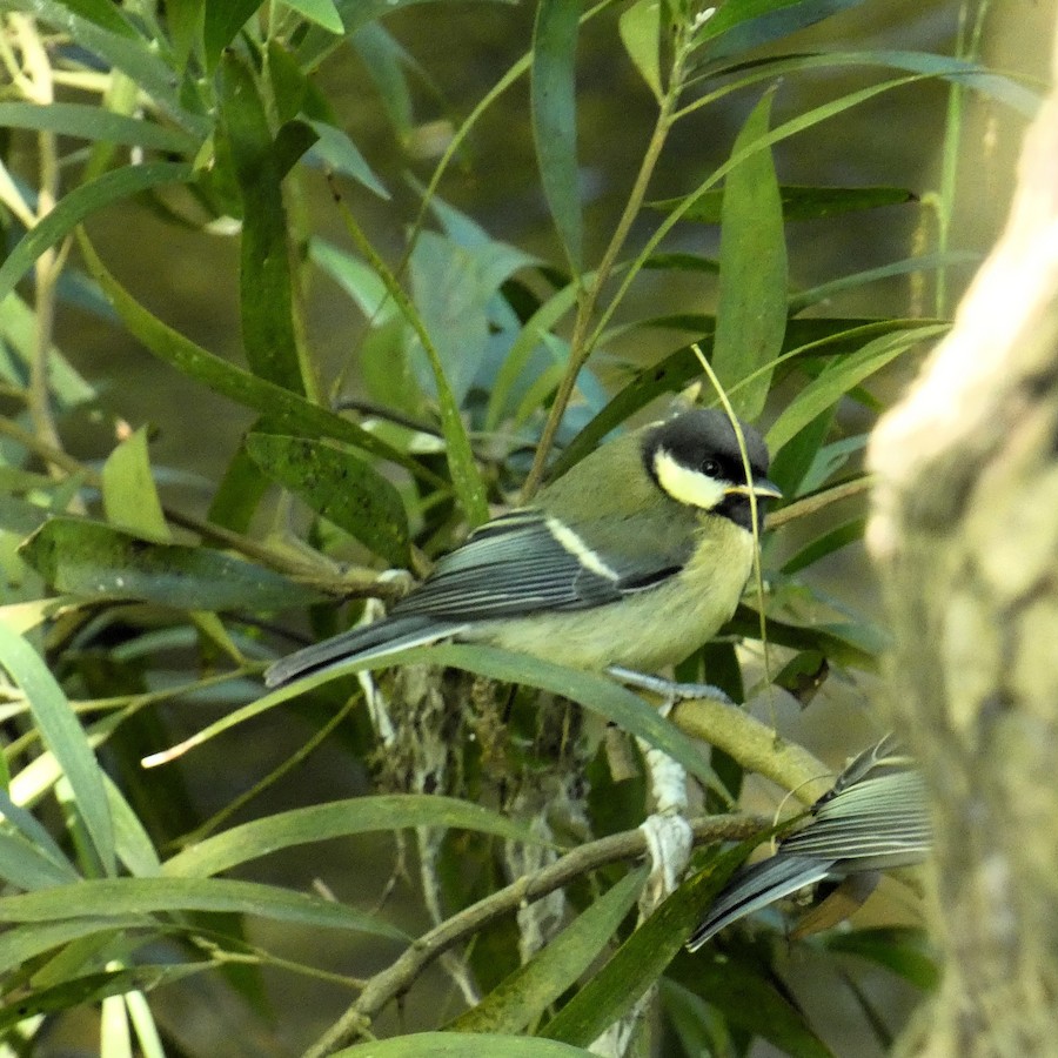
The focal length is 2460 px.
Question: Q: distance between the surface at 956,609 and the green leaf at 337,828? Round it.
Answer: 19 cm

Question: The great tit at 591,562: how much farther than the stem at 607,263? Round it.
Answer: 11 cm

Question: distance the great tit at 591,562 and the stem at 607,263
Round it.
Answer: 13 cm

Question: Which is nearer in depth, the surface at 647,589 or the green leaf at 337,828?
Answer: the green leaf at 337,828

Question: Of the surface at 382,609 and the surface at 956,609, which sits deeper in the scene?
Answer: the surface at 382,609

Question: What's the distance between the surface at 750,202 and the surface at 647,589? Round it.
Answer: 14 cm

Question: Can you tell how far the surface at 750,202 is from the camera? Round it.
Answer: 57 cm

